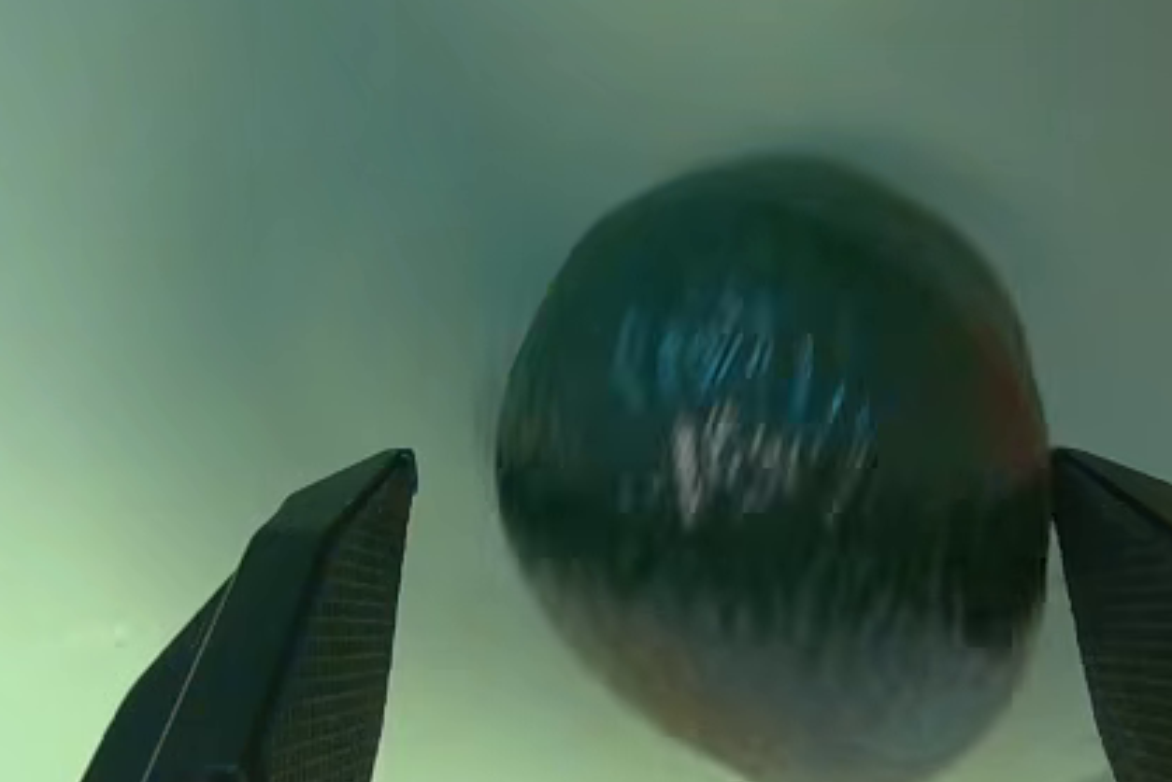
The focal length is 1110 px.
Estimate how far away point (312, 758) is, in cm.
9.1
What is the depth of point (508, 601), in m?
0.142
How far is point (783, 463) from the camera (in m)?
0.105
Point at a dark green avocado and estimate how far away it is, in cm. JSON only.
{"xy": [775, 466], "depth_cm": 10.5}
